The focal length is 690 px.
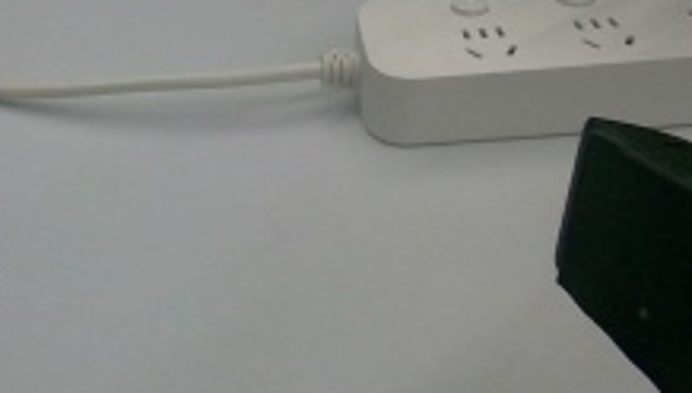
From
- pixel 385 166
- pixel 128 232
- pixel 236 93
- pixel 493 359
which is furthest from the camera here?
pixel 236 93

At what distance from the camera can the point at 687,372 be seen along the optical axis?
0.086 metres

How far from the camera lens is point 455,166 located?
0.890ft

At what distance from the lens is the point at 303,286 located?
226 mm

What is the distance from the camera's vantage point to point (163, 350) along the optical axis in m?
0.206

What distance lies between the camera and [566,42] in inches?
10.87

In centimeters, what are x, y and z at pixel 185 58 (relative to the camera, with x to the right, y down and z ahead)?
(-8.1, -7.0, 33.8)

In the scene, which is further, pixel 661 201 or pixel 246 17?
pixel 246 17

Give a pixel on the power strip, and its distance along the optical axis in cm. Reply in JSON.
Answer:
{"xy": [639, 61], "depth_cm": 26.6}

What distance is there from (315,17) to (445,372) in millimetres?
223

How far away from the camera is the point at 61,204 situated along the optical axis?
0.257 meters

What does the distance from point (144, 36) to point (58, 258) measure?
0.537 feet

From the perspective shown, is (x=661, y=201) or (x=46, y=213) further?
(x=46, y=213)

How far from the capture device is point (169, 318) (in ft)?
0.706

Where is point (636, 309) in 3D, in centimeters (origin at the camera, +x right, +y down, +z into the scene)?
(3.6, 1.4, 9.4)

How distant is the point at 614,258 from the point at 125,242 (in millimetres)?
184

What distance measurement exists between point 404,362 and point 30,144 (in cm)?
19.0

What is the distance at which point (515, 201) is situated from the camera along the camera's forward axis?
25.7 cm
